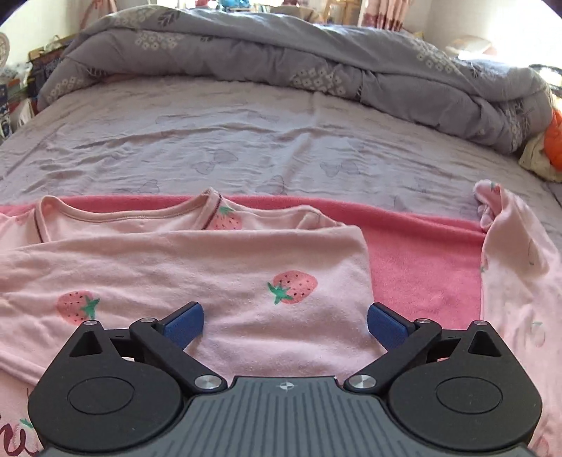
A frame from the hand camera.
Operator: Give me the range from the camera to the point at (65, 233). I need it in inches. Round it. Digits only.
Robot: 7
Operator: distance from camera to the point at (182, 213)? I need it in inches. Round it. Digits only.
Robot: 8
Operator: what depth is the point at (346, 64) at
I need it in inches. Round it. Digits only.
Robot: 21
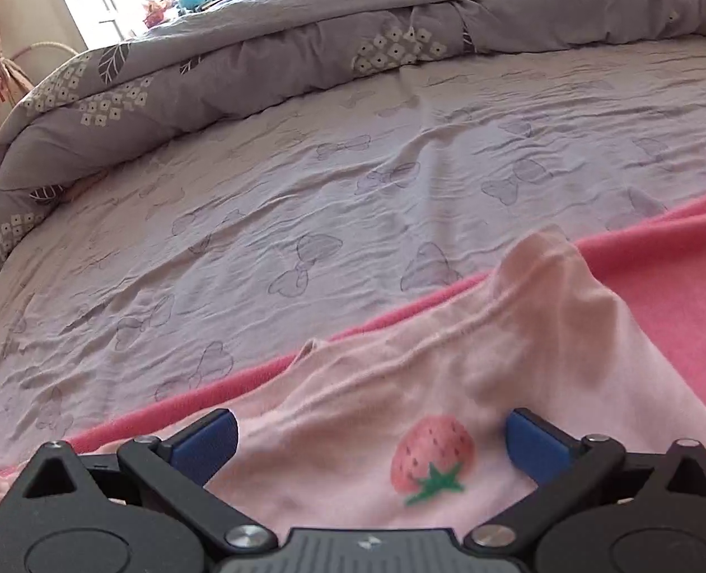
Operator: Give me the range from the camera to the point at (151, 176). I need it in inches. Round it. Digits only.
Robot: 21
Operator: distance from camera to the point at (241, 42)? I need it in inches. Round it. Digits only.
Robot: 21
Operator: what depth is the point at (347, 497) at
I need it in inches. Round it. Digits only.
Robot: 5
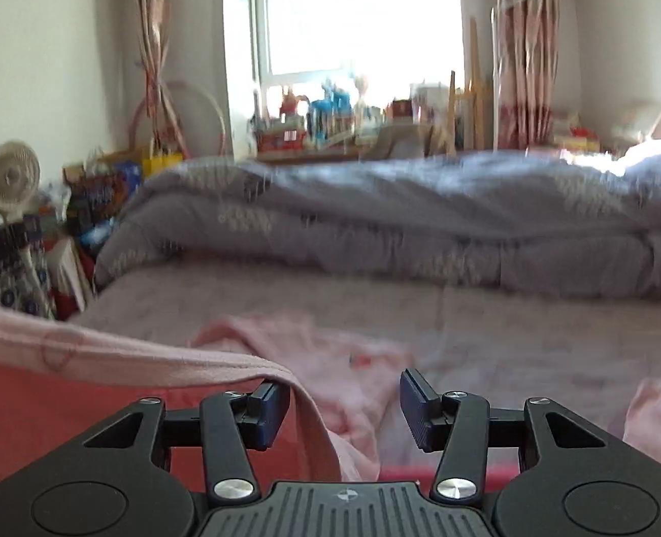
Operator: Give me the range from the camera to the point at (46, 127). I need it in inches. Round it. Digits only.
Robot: 59
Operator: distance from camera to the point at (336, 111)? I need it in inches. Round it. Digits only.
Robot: 105
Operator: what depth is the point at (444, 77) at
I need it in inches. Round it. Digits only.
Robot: 81
